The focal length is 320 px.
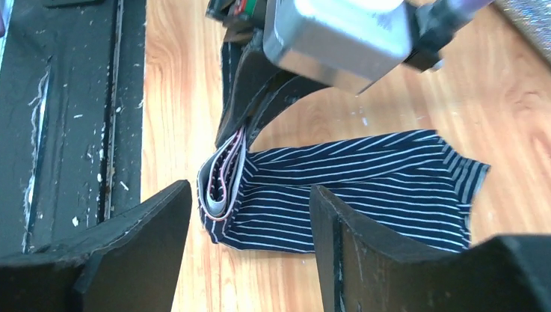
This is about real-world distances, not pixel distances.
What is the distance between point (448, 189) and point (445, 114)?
7.3 cm

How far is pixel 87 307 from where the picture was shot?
0.06 metres

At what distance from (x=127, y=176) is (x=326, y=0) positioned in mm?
281

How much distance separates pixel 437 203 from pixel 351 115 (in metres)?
0.10

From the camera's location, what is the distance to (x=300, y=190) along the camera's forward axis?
277 mm

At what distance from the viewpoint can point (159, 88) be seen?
0.32 m

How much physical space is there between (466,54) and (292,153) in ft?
0.66

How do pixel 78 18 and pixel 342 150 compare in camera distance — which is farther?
pixel 78 18

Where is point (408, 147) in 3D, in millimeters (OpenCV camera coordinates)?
(115, -8, 281)

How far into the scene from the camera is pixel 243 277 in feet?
0.86

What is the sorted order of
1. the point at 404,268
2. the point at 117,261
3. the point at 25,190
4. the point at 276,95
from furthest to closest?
1. the point at 25,190
2. the point at 276,95
3. the point at 117,261
4. the point at 404,268

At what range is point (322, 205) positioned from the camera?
0.11m

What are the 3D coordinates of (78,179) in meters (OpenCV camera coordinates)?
(-0.184, 0.022, 0.291)

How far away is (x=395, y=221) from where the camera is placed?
0.27 m

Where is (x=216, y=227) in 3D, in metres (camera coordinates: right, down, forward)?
(-0.045, 0.054, 0.242)

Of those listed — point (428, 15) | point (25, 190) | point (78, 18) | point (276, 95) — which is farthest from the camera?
point (78, 18)

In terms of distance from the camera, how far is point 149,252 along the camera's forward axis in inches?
3.64

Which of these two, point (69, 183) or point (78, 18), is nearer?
point (69, 183)

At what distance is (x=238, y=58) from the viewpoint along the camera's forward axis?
20.8cm

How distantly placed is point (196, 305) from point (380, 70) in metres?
0.23

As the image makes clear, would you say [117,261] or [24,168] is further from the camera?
[24,168]

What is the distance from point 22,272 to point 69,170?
29.5 cm

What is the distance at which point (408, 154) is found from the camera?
280mm
